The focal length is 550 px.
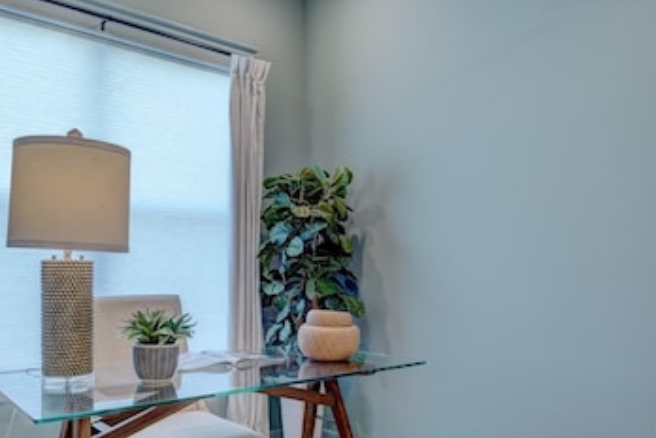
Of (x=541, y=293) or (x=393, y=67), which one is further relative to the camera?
(x=393, y=67)

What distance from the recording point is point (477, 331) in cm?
274

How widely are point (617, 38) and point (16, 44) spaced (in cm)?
258

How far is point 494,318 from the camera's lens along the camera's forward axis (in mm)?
2692

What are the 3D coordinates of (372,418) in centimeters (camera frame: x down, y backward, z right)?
(115, -313, 25)

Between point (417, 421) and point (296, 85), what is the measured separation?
2233 millimetres

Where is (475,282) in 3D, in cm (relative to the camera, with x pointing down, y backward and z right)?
(32, -278, 71)

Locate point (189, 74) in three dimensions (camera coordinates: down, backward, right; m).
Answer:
(-0.80, -3.18, -0.79)

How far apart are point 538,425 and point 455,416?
0.41 metres

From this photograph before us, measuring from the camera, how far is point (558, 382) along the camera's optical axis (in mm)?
2453

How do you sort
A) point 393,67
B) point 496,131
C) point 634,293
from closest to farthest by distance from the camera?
point 634,293, point 496,131, point 393,67

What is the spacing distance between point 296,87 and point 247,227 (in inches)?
42.7

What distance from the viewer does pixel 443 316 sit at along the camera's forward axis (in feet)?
9.44

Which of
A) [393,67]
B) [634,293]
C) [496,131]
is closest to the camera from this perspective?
[634,293]

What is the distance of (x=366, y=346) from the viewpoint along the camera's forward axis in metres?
3.22

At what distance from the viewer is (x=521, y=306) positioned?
8.56 feet

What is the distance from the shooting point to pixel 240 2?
3.49 metres

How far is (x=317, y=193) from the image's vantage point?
3184mm

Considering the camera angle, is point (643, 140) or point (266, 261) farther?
point (266, 261)

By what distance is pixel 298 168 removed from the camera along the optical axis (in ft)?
12.1

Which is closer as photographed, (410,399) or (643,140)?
(643,140)

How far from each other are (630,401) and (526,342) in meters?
0.46

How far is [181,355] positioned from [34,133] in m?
1.30
